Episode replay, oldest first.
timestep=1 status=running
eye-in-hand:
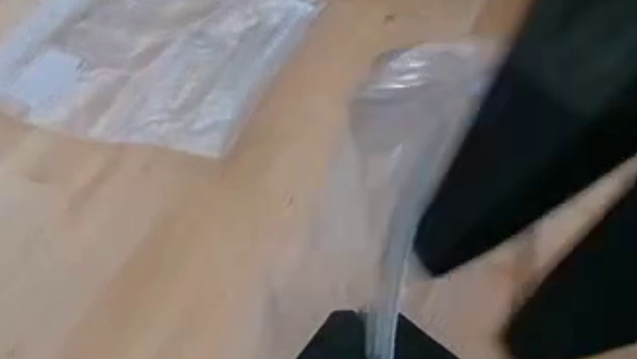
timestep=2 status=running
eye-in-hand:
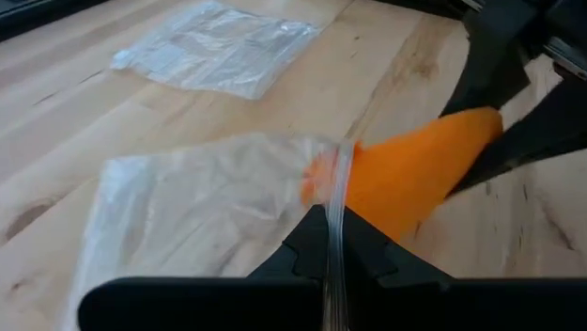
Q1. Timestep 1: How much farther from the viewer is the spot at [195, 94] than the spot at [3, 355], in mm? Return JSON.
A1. {"result_mm": 112}

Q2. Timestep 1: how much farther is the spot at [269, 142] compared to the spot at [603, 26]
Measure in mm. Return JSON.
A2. {"result_mm": 224}

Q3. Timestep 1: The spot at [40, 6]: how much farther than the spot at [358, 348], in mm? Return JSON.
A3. {"result_mm": 306}

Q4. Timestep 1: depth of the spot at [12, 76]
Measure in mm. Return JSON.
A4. {"result_mm": 345}

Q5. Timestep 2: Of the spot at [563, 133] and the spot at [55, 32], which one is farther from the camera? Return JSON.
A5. {"result": "spot at [55, 32]"}

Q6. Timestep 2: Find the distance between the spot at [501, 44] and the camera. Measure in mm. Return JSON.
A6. {"result_mm": 139}

